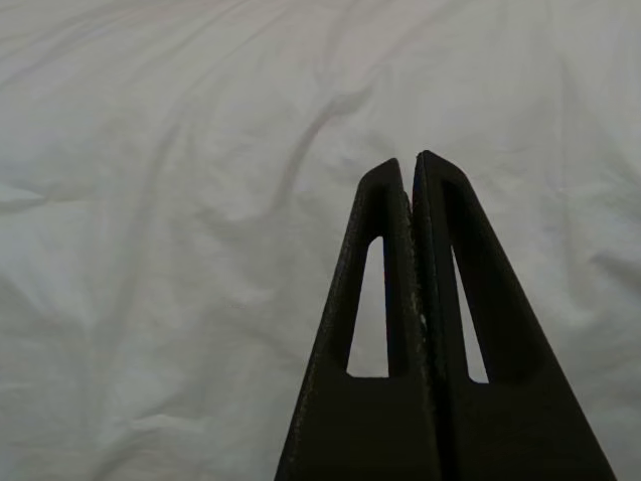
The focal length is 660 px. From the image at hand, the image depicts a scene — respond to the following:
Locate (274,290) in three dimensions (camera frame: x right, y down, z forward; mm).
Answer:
(-31, 34, 456)

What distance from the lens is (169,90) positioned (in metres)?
0.475

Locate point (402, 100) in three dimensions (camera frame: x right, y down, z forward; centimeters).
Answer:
(5.6, -9.6, 44.4)

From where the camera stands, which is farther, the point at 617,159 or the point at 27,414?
the point at 27,414

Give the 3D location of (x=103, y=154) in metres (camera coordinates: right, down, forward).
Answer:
(-0.153, -0.061, 0.469)

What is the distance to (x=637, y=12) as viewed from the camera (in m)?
0.443

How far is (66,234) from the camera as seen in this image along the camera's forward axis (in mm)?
467

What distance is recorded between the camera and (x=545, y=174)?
16.56 inches

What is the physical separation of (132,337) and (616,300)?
1.075 ft

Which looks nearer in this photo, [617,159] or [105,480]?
[617,159]

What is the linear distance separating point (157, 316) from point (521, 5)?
0.341 meters

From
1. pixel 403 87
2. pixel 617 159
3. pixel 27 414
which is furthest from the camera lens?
pixel 27 414

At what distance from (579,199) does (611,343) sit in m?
0.100

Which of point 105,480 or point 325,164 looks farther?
point 105,480

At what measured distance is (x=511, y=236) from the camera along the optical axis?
0.426 meters

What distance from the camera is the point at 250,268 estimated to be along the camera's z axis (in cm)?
45.4

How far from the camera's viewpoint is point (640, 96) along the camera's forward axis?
414 mm

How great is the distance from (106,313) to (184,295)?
0.056 m

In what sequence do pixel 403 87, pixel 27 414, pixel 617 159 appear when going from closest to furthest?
1. pixel 617 159
2. pixel 403 87
3. pixel 27 414

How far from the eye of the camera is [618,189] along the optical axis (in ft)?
1.346

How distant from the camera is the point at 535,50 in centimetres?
43.8

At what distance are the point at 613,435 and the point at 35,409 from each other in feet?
1.355

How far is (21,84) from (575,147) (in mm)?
416
